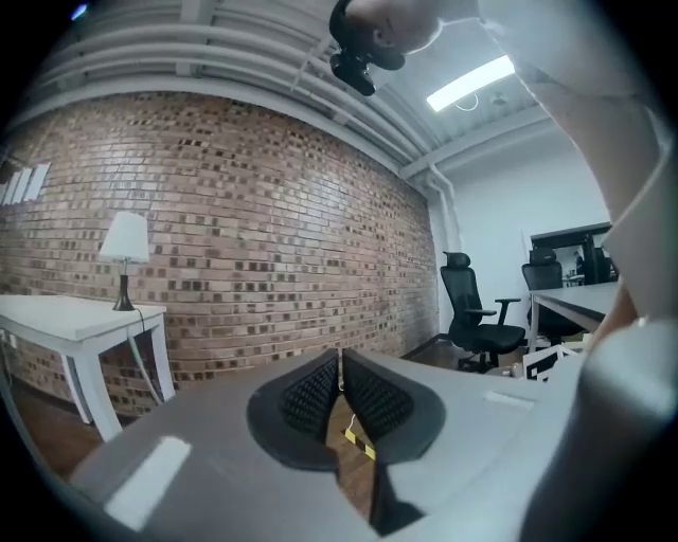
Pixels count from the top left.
the brick wall at (213, 212) distance from lens:
0.7 m
which farther point (388, 195) or point (448, 367):
point (388, 195)
the brick wall at (213, 212) to point (448, 367) straight line:
2.3 m
straight-line distance point (388, 195) to point (457, 158):
1.1 m
camera depth of point (260, 231):
0.9 m
